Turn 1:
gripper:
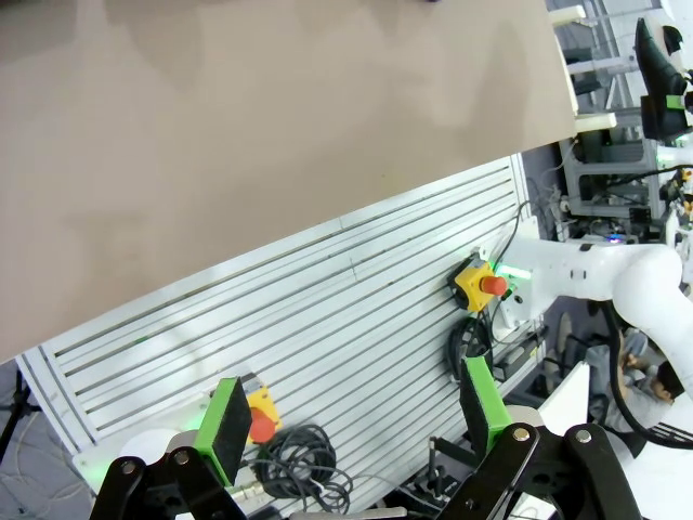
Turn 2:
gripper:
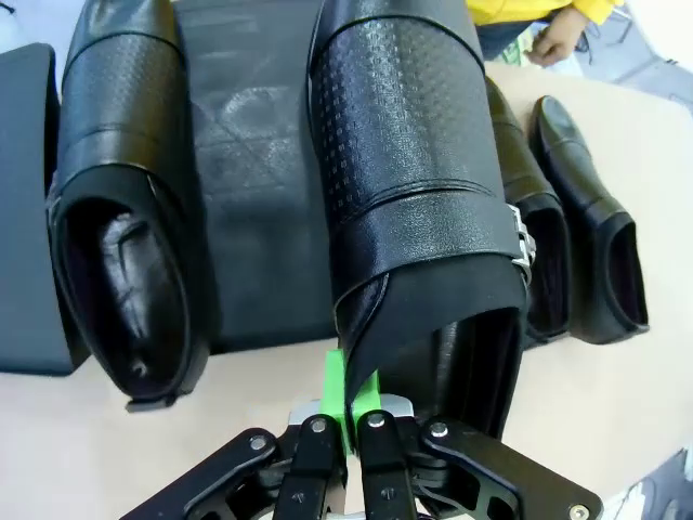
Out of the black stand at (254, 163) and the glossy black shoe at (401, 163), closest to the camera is the glossy black shoe.
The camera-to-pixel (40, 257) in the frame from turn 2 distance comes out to 0.219m.
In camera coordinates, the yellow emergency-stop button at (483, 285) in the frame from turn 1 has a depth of 0.722m.
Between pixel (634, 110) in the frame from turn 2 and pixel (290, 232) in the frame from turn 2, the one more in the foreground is pixel (290, 232) in the frame from turn 2.
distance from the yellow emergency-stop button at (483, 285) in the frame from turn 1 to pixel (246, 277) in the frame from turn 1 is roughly 0.439m
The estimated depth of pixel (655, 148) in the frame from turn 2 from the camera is 0.447m.
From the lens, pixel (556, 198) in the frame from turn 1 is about 2.345m away.
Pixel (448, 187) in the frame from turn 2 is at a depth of 0.113m.
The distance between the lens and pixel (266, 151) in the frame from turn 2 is 0.248m.
